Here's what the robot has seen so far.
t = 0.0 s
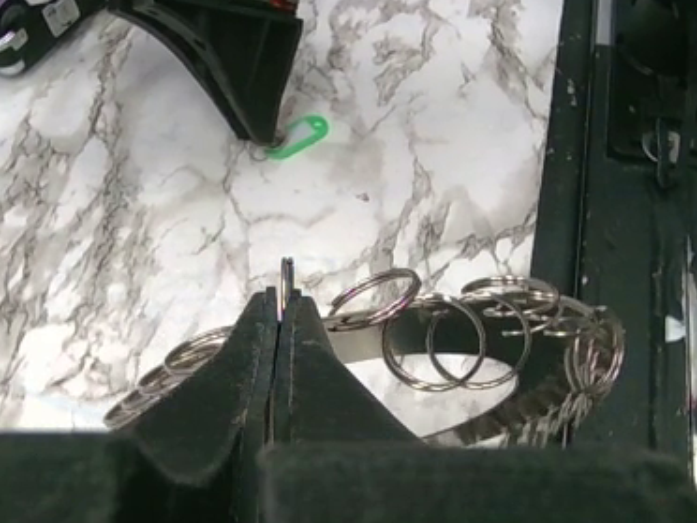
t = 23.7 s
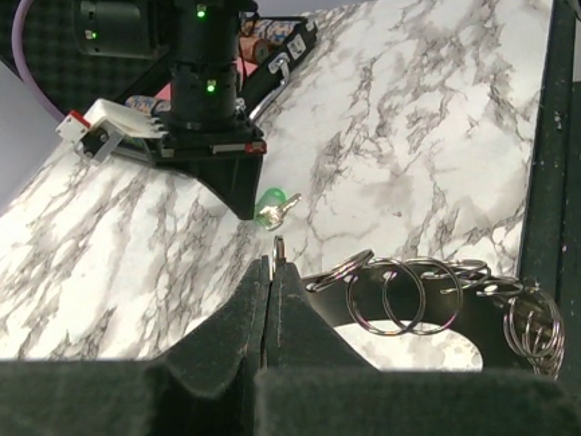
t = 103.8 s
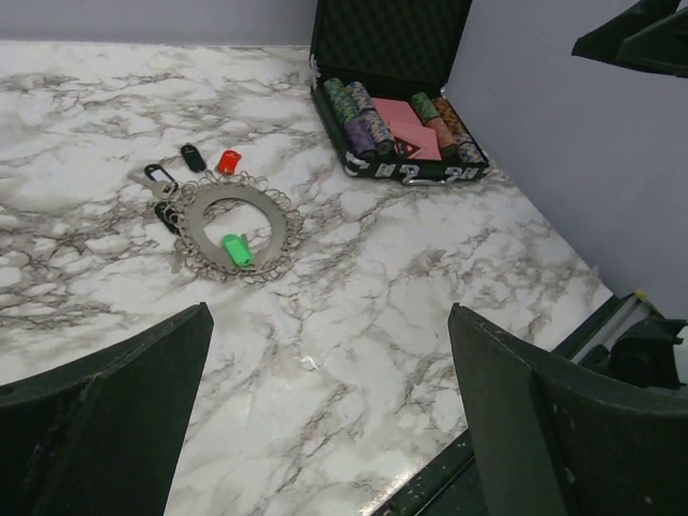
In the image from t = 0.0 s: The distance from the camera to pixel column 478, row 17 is 22 inches.
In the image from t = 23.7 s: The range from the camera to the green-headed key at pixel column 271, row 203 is 22 inches.
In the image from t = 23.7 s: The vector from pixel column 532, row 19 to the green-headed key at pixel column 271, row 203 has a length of 15 inches.
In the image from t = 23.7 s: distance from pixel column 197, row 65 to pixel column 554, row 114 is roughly 13 inches
